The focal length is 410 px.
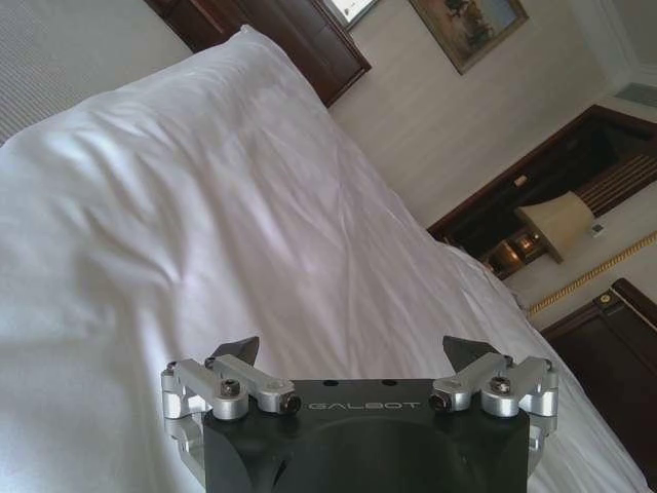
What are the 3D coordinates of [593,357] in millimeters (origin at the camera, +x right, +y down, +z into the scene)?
(1320, 528, 2016)

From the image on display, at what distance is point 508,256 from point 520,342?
1394 millimetres

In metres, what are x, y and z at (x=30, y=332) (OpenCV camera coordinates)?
(-0.129, 0.034, 0.172)

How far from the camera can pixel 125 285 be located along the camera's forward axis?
0.228 m

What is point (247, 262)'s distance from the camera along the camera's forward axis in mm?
358

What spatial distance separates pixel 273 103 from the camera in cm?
85.7

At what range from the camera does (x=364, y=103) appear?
330.9cm

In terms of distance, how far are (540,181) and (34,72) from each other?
12.373 ft

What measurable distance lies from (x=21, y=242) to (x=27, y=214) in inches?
0.91

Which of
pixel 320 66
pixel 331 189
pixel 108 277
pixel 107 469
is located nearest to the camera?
pixel 107 469

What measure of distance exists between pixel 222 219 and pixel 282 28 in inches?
103.98

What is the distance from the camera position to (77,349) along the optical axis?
0.183 m

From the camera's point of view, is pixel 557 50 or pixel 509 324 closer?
pixel 509 324

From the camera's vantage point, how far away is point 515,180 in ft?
11.688

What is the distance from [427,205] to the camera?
12.443 ft

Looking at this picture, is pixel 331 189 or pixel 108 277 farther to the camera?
pixel 331 189

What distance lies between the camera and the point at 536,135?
350.3 cm

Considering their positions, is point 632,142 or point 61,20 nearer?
point 61,20

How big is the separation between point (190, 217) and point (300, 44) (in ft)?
8.785

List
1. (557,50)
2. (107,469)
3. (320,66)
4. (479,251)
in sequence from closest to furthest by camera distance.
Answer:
1. (107,469)
2. (320,66)
3. (557,50)
4. (479,251)

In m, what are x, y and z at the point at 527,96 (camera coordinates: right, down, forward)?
(1.630, -1.299, 3.336)

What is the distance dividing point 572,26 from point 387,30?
1.431m

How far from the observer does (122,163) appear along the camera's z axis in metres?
0.306
